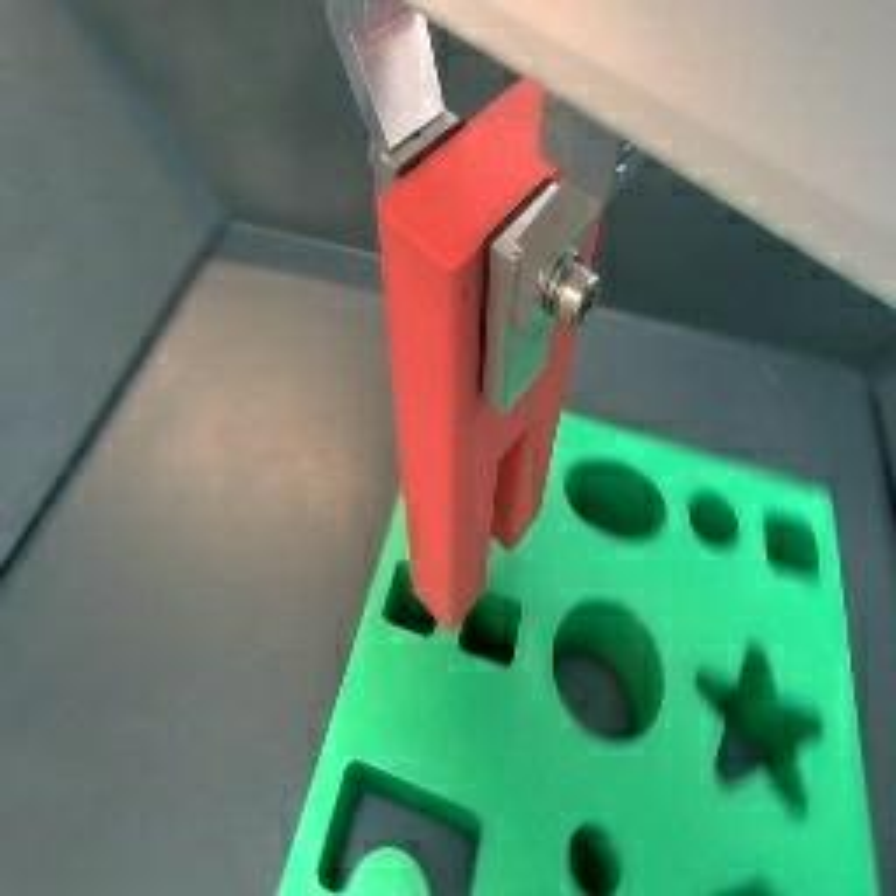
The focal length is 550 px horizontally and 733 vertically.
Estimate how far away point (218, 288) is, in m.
0.455
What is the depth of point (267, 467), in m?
0.374
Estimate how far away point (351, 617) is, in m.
0.325
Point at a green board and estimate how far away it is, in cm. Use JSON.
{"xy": [649, 694], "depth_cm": 27.3}
